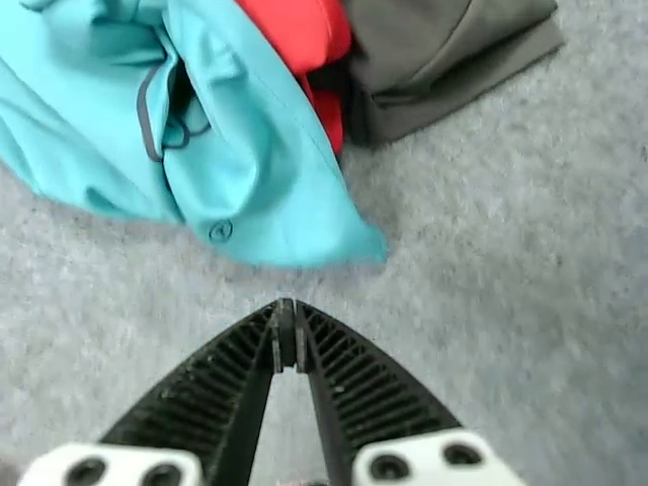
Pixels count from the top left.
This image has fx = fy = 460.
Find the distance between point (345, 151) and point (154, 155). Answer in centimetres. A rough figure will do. Around 10 cm.
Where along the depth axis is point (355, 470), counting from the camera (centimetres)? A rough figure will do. That's 7 cm.
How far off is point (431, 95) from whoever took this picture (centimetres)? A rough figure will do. The camera is 23 cm from point (431, 95).
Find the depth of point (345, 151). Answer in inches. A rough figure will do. It's about 10 in away.
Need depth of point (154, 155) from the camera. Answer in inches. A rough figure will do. 8 in, roughly.
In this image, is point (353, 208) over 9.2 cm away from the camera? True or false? true
